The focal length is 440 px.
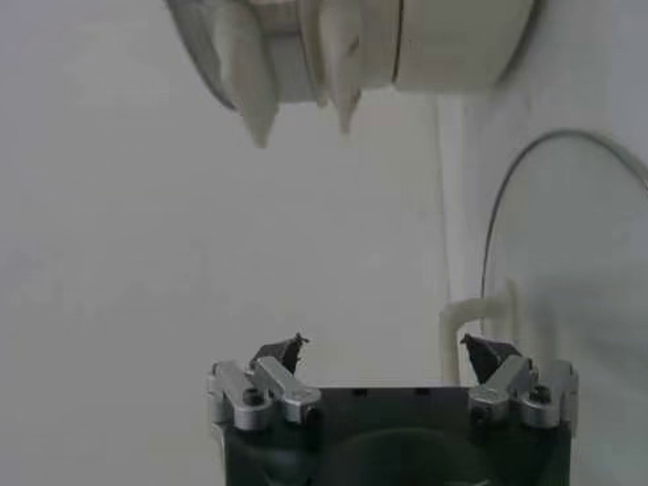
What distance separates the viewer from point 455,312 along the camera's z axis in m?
0.250

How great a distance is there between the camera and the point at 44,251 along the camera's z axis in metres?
0.605

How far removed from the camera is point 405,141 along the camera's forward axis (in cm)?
60.4

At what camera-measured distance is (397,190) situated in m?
0.594

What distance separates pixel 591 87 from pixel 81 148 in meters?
0.628

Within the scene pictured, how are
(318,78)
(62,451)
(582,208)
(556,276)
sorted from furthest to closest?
(62,451)
(318,78)
(556,276)
(582,208)

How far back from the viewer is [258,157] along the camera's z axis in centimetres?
60.9

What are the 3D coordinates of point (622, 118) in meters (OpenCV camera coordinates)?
(0.131, -0.055, 0.180)

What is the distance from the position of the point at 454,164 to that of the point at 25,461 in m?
0.640

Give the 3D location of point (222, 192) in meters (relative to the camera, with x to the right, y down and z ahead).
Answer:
(-0.137, -0.069, 0.605)

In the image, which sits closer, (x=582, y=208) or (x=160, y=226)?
(x=582, y=208)

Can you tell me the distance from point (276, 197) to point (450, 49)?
36.7 centimetres

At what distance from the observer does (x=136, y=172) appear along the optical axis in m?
0.614

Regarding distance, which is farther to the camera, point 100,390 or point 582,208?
point 100,390

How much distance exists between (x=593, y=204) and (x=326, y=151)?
436 mm

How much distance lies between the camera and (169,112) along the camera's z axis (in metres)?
0.624

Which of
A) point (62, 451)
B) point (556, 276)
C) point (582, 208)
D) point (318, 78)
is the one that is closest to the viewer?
point (582, 208)

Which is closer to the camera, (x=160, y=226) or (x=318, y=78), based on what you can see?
(x=318, y=78)

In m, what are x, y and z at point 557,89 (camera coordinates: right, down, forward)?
(0.133, -0.088, 0.236)

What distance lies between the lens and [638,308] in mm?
175

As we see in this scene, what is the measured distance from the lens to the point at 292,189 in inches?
23.68

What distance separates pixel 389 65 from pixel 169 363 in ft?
1.538

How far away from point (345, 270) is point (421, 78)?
0.331 metres
